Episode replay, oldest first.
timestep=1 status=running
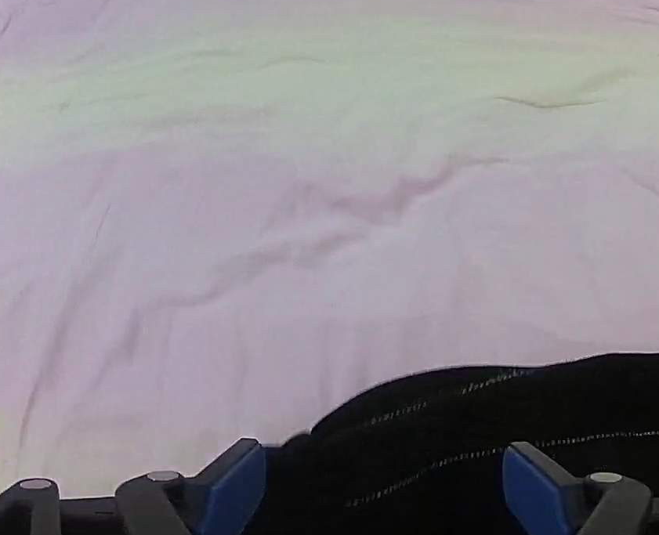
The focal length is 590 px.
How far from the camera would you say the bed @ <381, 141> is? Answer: 44.1 cm
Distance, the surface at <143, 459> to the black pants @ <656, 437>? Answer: 25.7 cm
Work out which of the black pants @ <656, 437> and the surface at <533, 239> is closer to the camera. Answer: The black pants @ <656, 437>
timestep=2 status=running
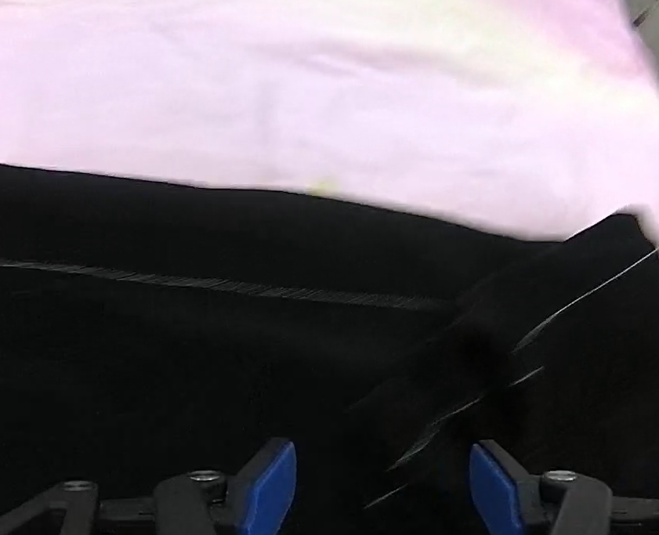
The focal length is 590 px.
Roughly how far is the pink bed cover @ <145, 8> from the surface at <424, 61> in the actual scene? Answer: 21.2 cm
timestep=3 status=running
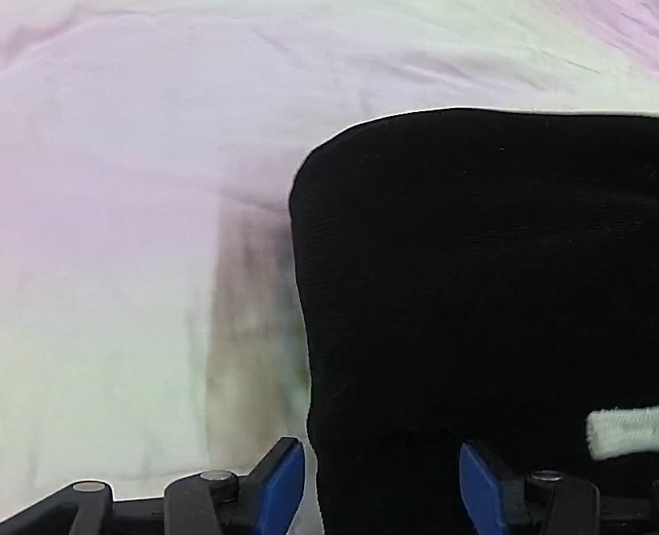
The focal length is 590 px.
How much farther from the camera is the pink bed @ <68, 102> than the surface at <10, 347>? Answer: 9.4 cm
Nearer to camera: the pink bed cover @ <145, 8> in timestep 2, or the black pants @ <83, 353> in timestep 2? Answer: The black pants
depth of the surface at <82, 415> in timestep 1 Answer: 29.1 cm
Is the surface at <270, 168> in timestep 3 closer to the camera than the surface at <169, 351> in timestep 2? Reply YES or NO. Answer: NO
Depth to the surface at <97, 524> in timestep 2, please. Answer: 8.4 cm
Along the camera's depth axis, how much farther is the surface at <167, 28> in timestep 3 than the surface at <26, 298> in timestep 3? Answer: 14.3 cm
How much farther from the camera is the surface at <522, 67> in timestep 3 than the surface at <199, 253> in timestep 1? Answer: 16.9 cm
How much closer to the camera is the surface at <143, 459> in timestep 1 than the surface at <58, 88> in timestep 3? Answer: 6.7 cm
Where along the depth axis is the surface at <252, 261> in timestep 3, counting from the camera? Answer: 31.6 cm
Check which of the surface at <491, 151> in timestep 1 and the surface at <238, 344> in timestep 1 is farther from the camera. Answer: The surface at <491, 151> in timestep 1
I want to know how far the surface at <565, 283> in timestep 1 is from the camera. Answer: 34.6 cm
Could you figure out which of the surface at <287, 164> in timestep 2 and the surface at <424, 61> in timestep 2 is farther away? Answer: The surface at <424, 61> in timestep 2
